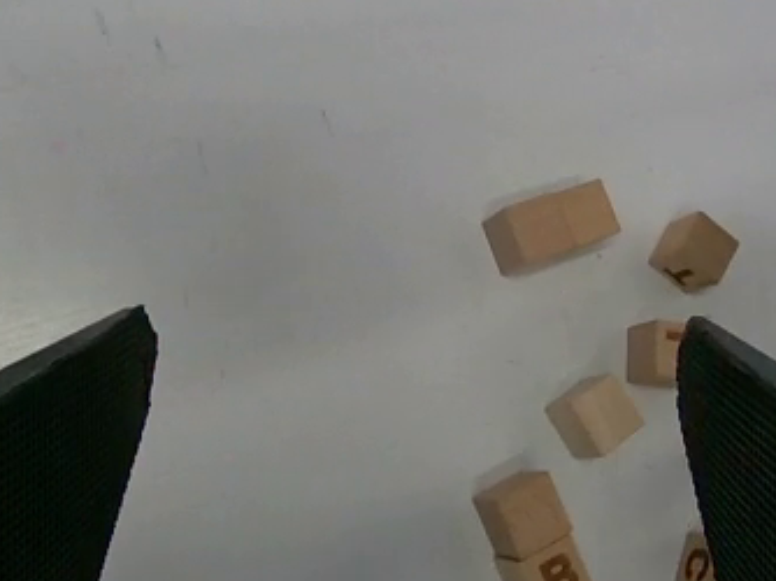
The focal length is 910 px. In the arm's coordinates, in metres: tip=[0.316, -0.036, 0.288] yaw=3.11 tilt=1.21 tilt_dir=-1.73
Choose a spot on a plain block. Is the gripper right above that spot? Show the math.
Plain block: pixel (523, 514)
Going straight down, the gripper lands at: (225, 432)
Offset right in the image: about 0.132 m
Offset up in the image: about -0.033 m
Image right, in the arm's axes = (cos(yaw), sin(yaw)) = (cos(3.11), sin(3.11)) = (-1.000, 0.032)
Image up, in the arm's axes = (-sin(yaw), cos(yaw)) = (-0.032, -1.000)
Move = offset right * image right + offset up * image up = 0.132 * (-1.000, 0.032) + (-0.033) * (-0.032, -1.000) = (-0.131, 0.037) m
Target = tip + move = (0.316, -0.036) + (-0.131, 0.037) = (0.185, 0.001) m
Length of the move = sqrt((-0.131)^2 + 0.037^2) = 0.136 m
Lined up (within 0.02 m)? 0.136 >= 0.02, so no
